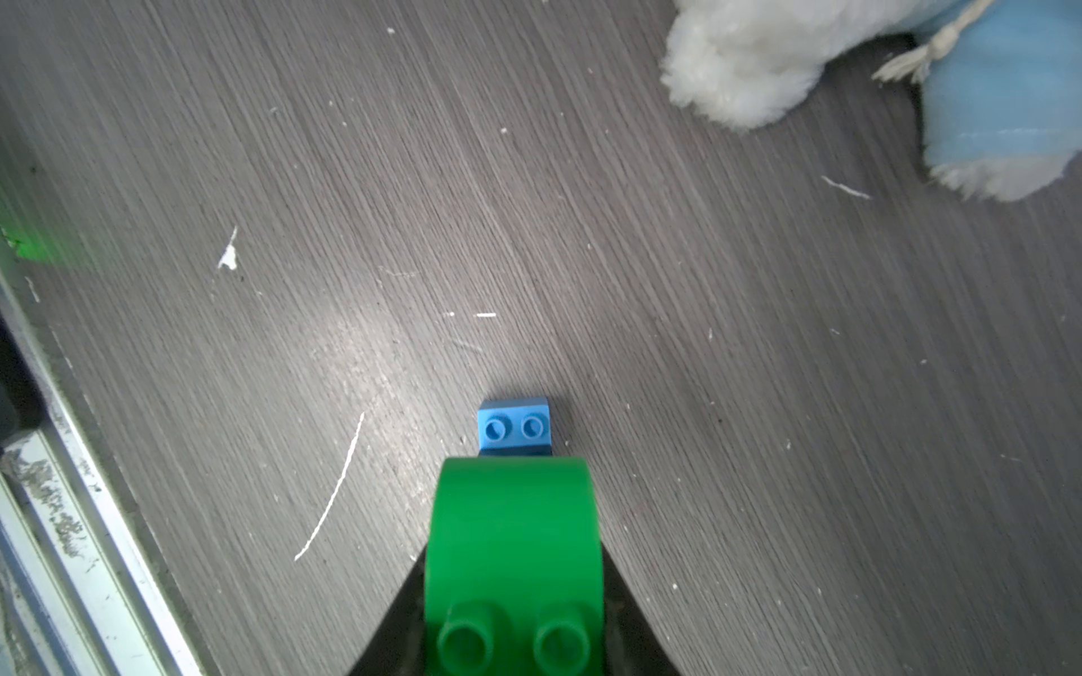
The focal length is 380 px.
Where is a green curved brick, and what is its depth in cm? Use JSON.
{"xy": [513, 561], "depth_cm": 6.8}
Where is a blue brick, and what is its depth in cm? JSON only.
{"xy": [516, 421], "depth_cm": 16.3}
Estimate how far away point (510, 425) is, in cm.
16.3
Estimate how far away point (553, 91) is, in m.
0.175
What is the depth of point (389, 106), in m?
0.179
